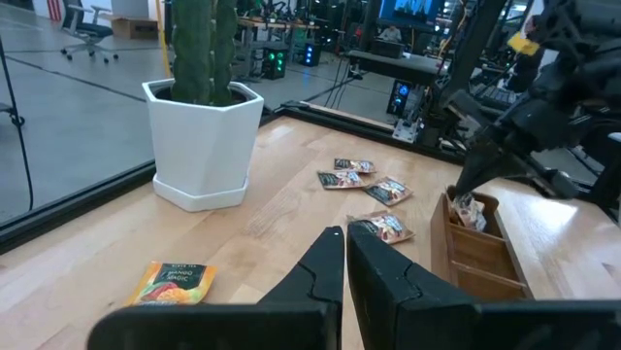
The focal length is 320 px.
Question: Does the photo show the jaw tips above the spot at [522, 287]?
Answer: yes

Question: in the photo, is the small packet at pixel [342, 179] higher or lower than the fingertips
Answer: higher

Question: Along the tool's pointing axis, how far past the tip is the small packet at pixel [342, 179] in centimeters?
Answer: 41.1

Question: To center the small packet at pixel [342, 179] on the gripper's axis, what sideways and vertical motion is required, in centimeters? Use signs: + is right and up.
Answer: (3.8, -13.1)

